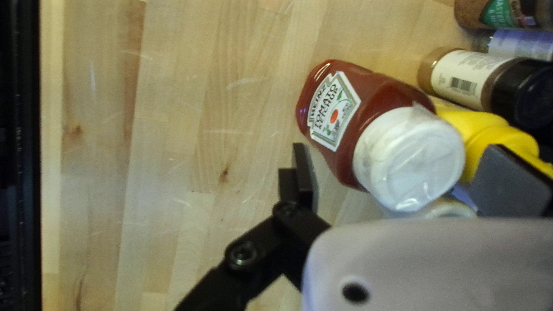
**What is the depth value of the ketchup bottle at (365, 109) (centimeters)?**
About 17.3 centimeters.

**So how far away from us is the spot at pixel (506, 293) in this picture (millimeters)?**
About 62 millimeters.

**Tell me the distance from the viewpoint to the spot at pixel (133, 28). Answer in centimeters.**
About 24.1 centimeters.

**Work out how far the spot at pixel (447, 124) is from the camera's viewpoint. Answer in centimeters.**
About 14.9 centimeters.

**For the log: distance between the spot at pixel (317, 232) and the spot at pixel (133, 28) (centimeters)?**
About 22.8 centimeters.

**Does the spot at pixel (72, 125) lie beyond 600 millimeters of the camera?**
Nope.

